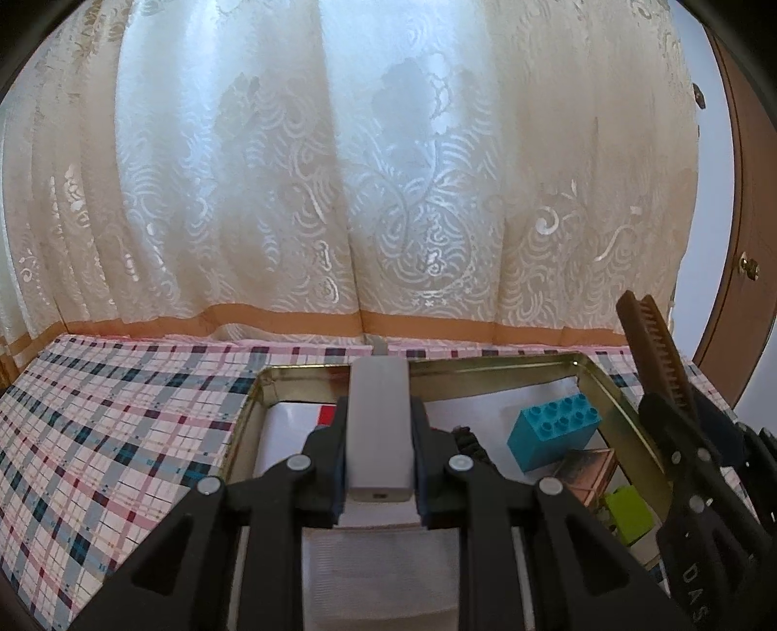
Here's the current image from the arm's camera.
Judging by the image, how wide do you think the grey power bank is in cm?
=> Maybe 2.0 centimetres.
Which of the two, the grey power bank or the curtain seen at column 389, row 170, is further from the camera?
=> the curtain
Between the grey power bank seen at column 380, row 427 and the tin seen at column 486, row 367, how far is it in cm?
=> It comes to 17.2 centimetres.
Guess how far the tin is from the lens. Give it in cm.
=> The tin sits about 23.7 centimetres away.
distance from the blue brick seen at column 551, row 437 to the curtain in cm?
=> It comes to 25.3 centimetres.
